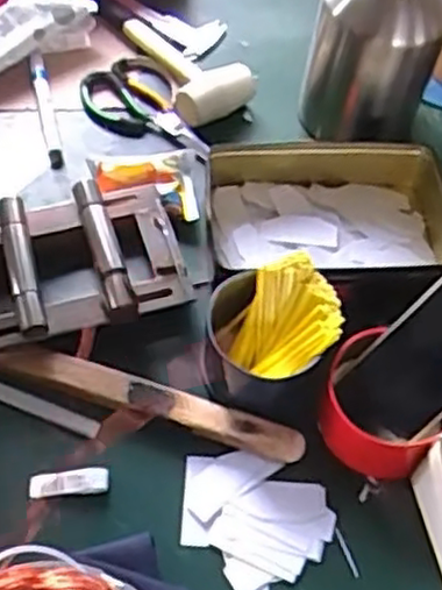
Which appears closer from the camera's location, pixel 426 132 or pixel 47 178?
pixel 47 178

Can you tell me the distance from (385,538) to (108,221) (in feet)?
1.20

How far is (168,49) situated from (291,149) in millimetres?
235

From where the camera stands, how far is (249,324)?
2.194 feet

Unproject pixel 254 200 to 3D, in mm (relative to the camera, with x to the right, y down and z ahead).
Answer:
(32, -92, 779)

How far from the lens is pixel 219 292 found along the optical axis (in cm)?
66.3

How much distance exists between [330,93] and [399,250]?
187mm

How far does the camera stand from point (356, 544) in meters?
0.62

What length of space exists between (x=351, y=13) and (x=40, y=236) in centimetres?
36.5

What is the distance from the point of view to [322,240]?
2.434 feet

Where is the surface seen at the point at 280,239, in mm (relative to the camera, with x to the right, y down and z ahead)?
(56, -52, 745)

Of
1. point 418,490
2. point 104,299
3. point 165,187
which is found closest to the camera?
point 418,490

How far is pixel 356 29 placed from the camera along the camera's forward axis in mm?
763

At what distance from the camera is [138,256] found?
0.73 m

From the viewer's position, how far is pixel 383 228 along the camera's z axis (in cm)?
78.5

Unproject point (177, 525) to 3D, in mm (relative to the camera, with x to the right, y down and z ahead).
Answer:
(-33, 177, 618)

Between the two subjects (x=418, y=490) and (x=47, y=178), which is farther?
(x=47, y=178)

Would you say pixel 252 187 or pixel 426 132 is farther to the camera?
pixel 426 132

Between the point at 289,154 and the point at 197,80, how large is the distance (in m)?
0.15

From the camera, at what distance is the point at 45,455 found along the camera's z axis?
2.109 feet

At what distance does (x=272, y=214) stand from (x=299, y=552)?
1.025 feet

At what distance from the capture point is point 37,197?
786 millimetres

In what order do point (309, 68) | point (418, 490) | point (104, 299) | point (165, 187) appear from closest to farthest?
point (418, 490)
point (104, 299)
point (165, 187)
point (309, 68)
